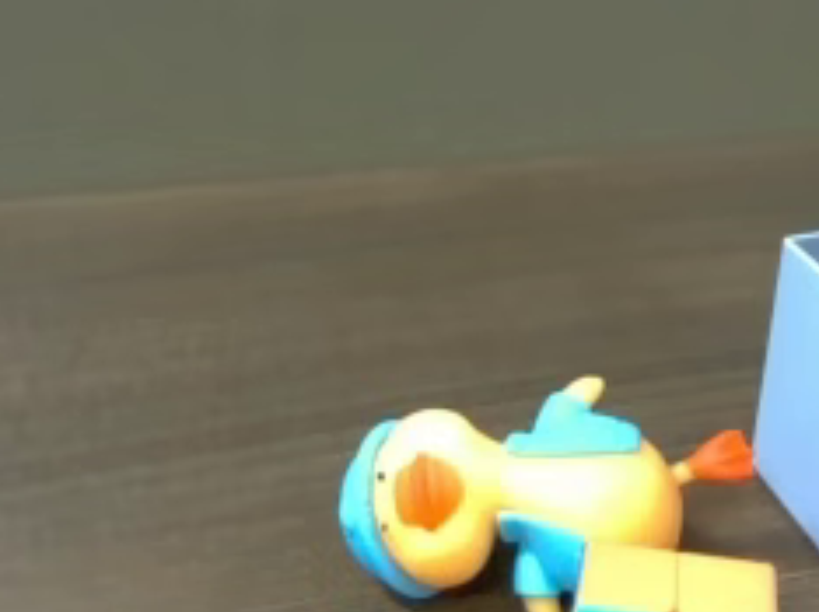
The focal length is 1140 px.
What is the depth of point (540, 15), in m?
0.616
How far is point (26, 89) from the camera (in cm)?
56.7
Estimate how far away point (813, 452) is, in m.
0.359
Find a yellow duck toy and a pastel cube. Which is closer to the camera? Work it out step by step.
Yellow duck toy: at (554, 487), depth: about 32.7 cm
Pastel cube: at (726, 589), depth: about 28.4 cm
Compare the depths: 28.4 < 32.7
Closer: pastel cube
